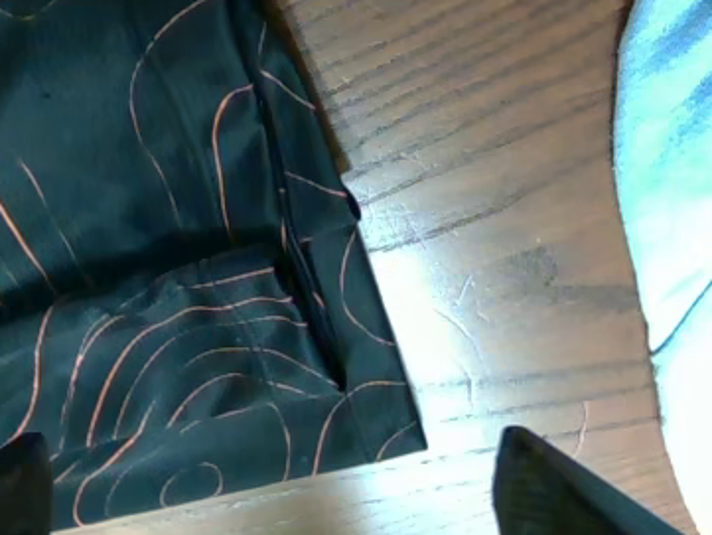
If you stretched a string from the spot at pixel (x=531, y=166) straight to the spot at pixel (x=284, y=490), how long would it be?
~0.143 m
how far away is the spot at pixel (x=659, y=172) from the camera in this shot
~0.173 m
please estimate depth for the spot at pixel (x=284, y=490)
~0.234 m
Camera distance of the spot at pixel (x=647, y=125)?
~0.165 m
